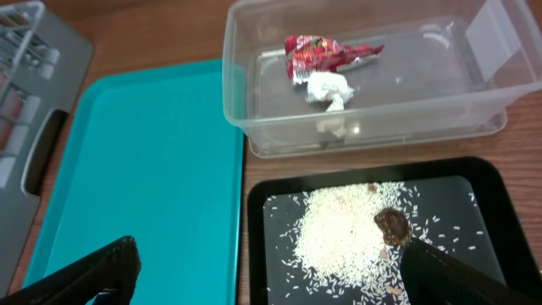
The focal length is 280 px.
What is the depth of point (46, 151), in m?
0.454
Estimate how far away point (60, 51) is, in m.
0.481
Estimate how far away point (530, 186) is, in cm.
30.2
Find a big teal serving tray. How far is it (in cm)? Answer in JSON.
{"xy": [144, 169], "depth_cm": 41.5}
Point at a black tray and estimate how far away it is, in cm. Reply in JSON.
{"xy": [258, 246], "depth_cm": 33.1}
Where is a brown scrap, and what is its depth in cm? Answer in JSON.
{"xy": [392, 224], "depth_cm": 29.5}
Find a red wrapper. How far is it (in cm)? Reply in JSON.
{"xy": [326, 55], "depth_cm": 38.0}
